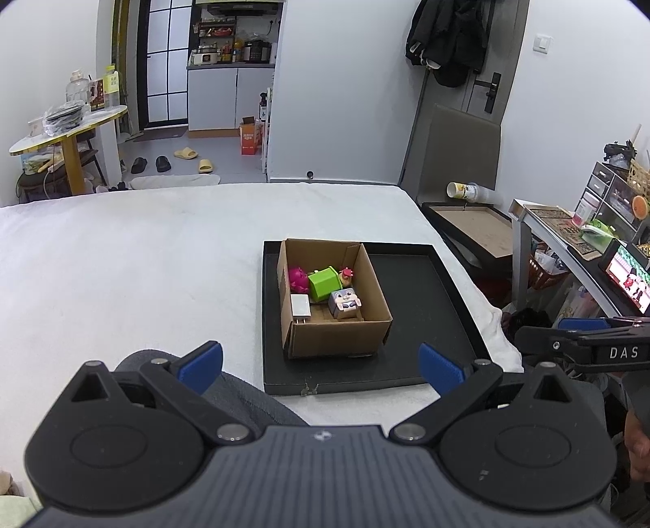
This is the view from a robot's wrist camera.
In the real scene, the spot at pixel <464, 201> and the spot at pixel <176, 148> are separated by 237.3 centimeters, point to point.
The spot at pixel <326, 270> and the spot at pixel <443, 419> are 49.5 centimeters apart.
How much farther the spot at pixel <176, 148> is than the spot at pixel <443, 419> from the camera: 227.0 centimeters.
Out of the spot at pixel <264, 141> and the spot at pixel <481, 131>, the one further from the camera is the spot at pixel <264, 141>.
